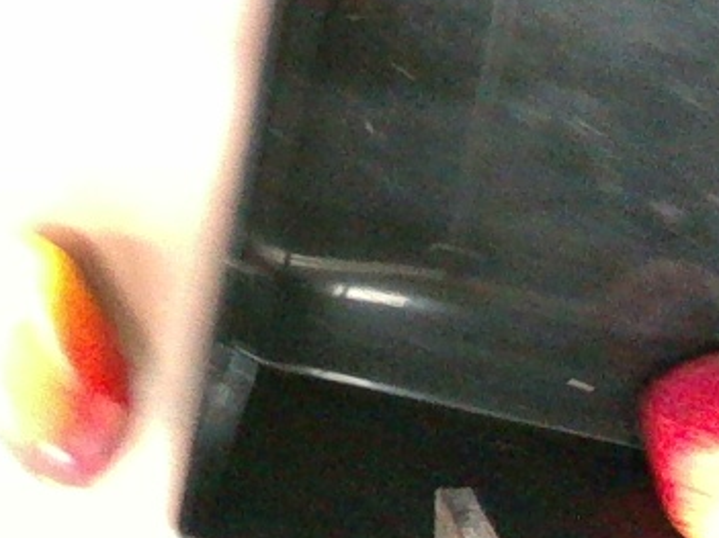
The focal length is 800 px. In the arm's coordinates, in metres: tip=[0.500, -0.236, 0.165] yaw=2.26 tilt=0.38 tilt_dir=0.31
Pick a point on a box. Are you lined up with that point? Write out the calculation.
Box: pixel (271, 201)
Where the gripper would land: (293, 175)
Offset right in the image: about -0.010 m
Offset up in the image: about -0.012 m
Image right, in the arm's axes = (cos(yaw), sin(yaw)) = (cos(2.26), sin(2.26)) = (-0.636, 0.772)
Image up, in the arm's axes = (-sin(yaw), cos(yaw)) = (-0.772, -0.636)
Move = offset right * image right + offset up * image up = -0.010 * (-0.636, 0.772) + (-0.012) * (-0.772, -0.636) = (0.016, 0.000) m
Goal = tip + move = (0.500, -0.236) + (0.016, 0.000) = (0.516, -0.236) m
Distance to move = sqrt(0.016^2 + 0.000^2) = 0.016 m
Lined up (within 0.02 m)? 0.016 < 0.02, so yes
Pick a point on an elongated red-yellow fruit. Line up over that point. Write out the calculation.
Elongated red-yellow fruit: pixel (64, 354)
Where the gripper would land: (293, 175)
Offset right in the image: about -0.090 m
Offset up in the image: about -0.067 m
Image right, in the arm's axes = (cos(yaw), sin(yaw)) = (cos(2.26), sin(2.26)) = (-0.636, 0.772)
Image up, in the arm's axes = (-sin(yaw), cos(yaw)) = (-0.772, -0.636)
Move = offset right * image right + offset up * image up = -0.090 * (-0.636, 0.772) + (-0.067) * (-0.772, -0.636) = (0.109, -0.027) m
Goal = tip + move = (0.500, -0.236) + (0.109, -0.027) = (0.609, -0.263) m
Distance to move = sqrt(0.109^2 + (-0.027)^2) = 0.112 m
Lined up before moving (within 0.02 m)? 0.112 >= 0.02, so no
